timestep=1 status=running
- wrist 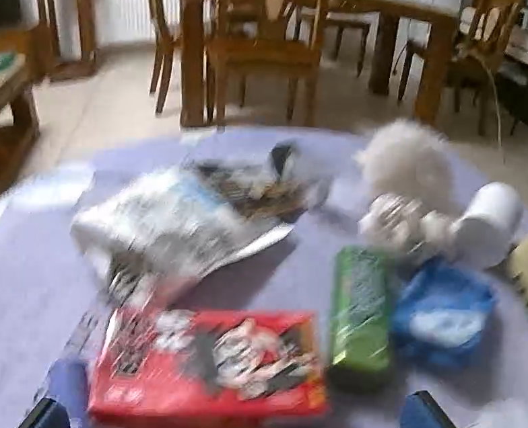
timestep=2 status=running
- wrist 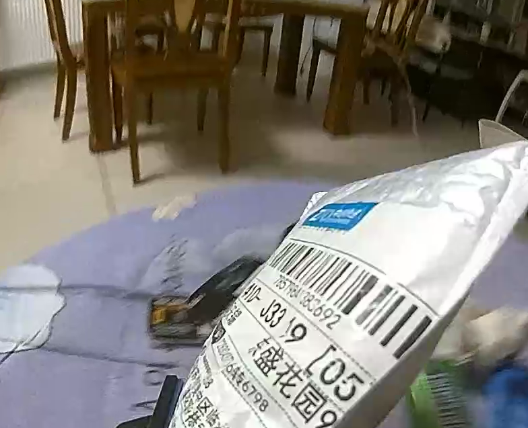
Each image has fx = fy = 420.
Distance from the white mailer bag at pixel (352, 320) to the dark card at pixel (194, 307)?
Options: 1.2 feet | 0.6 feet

0.6 feet

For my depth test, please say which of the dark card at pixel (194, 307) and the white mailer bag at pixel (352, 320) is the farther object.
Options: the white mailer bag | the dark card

the dark card

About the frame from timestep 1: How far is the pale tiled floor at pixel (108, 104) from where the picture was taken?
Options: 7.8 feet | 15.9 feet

7.8 feet

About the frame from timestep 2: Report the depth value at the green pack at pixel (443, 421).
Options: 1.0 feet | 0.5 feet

0.5 feet

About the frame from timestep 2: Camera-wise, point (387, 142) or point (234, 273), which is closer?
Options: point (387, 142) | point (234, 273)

point (234, 273)

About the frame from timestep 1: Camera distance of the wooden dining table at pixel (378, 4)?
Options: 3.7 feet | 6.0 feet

6.0 feet

